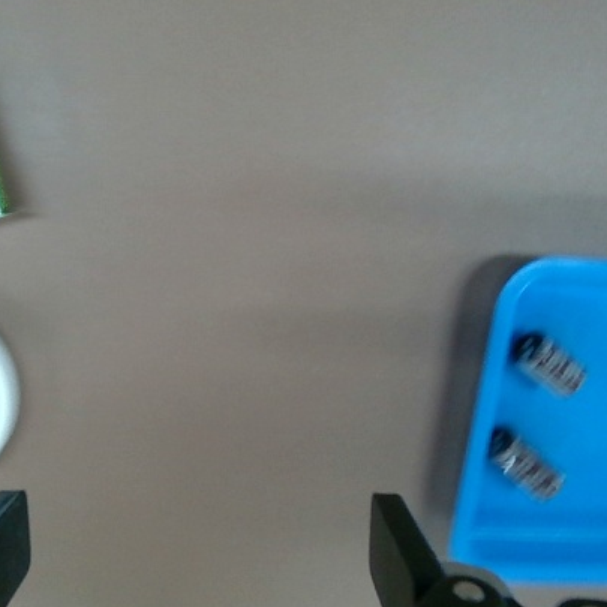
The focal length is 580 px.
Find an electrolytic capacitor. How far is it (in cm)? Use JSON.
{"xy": [519, 462], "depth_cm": 43.8}
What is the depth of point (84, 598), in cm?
47.4
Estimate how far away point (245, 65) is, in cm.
38.0
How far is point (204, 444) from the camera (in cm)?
44.7
